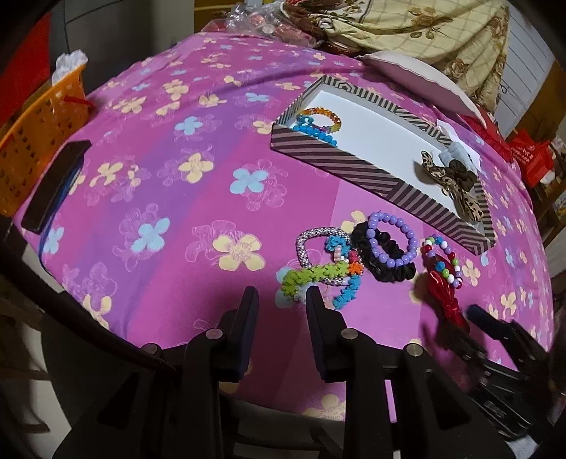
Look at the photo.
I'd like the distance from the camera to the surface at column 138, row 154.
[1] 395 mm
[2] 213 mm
2
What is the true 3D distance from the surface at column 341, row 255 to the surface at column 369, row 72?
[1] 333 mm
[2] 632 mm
2
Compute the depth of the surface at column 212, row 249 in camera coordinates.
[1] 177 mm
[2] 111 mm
1
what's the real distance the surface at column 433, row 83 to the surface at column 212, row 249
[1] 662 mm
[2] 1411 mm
1
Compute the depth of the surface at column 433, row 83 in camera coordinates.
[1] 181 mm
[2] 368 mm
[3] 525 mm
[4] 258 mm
2
